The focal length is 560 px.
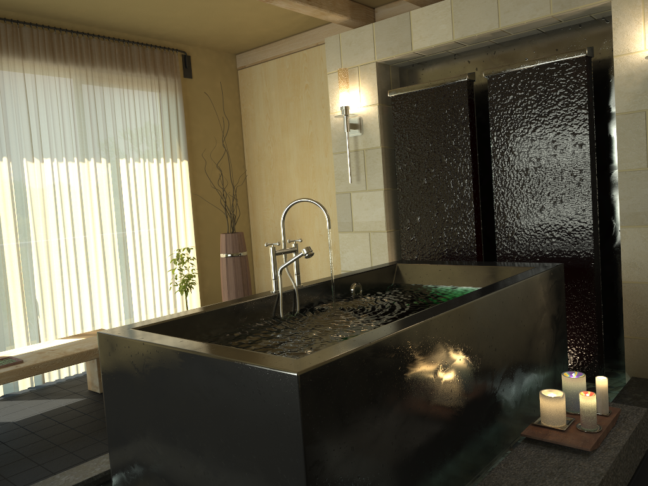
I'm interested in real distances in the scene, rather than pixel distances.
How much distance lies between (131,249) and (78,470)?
2.34m

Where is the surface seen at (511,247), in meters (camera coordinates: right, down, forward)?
(1.19, 0.08, 3.54)

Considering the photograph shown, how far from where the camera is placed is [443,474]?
6.69 ft

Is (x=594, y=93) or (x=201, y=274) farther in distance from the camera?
(x=201, y=274)

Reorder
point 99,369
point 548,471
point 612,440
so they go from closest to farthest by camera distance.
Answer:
point 548,471 < point 612,440 < point 99,369

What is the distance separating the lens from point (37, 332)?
3.99m

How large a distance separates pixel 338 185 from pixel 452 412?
2.54 metres

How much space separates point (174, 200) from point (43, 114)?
1241mm

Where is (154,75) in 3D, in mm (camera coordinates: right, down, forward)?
(-1435, -1347, 4757)

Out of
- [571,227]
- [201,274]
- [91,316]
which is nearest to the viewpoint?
[571,227]

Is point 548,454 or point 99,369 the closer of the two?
point 548,454

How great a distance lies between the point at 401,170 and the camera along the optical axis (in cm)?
402

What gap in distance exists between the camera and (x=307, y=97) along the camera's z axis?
4.93 meters

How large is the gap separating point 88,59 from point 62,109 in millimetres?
467

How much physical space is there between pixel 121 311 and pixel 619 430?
3590 mm

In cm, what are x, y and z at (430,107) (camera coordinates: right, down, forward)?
(73, -87, 382)

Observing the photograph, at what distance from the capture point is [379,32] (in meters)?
4.01

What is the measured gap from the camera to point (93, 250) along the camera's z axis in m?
4.33

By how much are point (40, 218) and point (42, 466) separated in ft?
6.32

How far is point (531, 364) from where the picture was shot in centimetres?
270

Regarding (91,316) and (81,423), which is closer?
(81,423)

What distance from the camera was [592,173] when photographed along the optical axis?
322 centimetres

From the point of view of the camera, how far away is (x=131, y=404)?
2.04 metres
